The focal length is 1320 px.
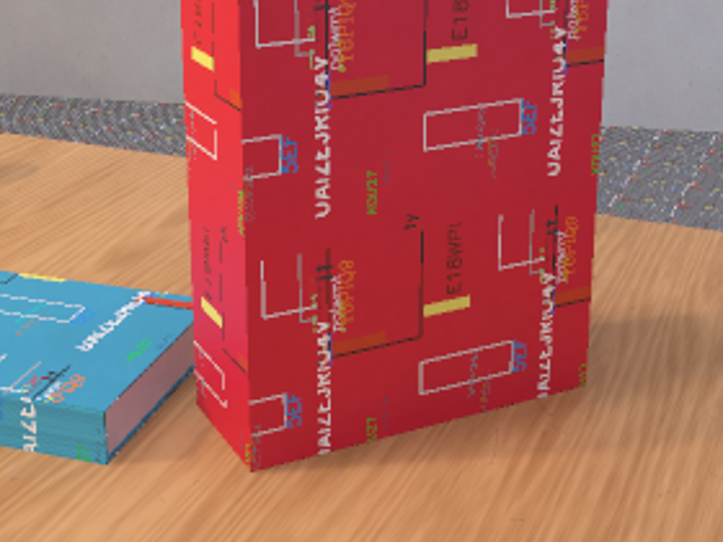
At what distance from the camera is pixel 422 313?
568mm

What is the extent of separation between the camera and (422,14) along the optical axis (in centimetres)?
51.7

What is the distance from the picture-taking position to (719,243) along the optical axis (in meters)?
0.794

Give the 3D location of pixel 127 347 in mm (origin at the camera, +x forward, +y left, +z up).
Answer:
(606, 107, -35)

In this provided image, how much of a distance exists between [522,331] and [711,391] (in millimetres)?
98

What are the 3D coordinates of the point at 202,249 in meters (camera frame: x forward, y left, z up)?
(0.562, 0.068, 0.009)

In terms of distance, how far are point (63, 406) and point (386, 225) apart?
15.6cm

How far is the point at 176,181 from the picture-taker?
895 millimetres

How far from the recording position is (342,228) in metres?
0.534

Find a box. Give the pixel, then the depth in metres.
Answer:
(391, 171), 0.536 metres

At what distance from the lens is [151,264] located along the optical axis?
76.1cm

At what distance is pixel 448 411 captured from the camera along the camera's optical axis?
1.949 feet

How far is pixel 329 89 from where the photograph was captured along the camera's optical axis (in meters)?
0.509

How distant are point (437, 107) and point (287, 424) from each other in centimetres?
14.6

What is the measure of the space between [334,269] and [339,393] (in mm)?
57
